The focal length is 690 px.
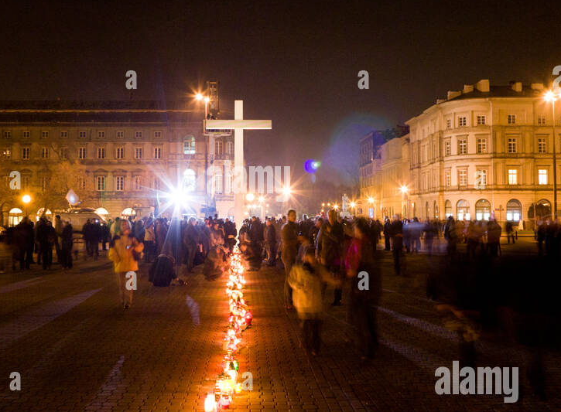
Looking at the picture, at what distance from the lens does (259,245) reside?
2830 centimetres

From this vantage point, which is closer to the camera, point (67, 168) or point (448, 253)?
point (448, 253)

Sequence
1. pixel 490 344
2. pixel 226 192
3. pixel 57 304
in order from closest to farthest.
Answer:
pixel 490 344 < pixel 57 304 < pixel 226 192

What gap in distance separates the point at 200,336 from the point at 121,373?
2793 mm

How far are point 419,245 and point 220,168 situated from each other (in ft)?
124

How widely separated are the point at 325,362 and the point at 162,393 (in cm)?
254

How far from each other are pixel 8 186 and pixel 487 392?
6782 cm

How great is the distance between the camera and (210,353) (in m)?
9.47

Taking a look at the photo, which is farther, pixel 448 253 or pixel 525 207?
pixel 525 207

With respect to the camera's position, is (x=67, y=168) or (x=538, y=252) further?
(x=67, y=168)

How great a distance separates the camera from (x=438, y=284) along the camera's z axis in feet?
24.4

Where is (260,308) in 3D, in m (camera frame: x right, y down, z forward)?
(-0.44, 2.17, 14.63)

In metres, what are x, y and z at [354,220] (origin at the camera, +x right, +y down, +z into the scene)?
(1.22, 0.25, 11.56)

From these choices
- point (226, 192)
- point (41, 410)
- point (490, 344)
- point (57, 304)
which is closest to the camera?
point (41, 410)

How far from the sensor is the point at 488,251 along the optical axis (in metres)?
7.37

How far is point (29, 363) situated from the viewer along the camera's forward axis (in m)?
8.72

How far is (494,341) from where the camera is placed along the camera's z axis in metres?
10.6

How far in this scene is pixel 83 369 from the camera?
27.7 feet

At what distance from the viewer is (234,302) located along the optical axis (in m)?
11.6

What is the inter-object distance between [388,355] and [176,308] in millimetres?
6244

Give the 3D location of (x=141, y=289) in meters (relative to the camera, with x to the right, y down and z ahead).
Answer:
(-3.78, 2.26, 18.48)

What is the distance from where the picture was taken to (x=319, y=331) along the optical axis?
30.9ft

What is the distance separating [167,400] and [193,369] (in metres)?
1.47
